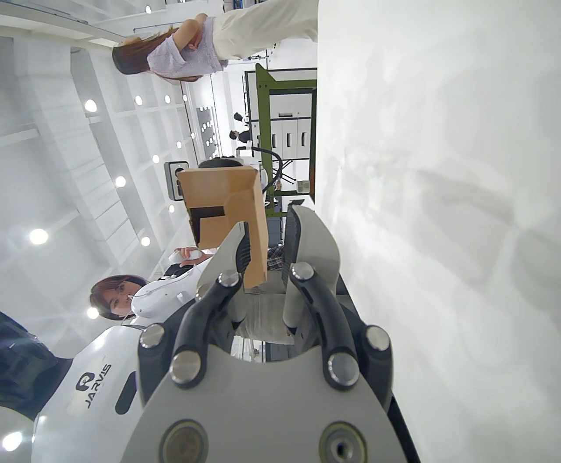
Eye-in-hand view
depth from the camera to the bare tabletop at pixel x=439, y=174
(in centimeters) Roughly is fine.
19
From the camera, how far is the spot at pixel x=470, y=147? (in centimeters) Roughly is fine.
15
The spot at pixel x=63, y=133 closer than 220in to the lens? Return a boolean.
True
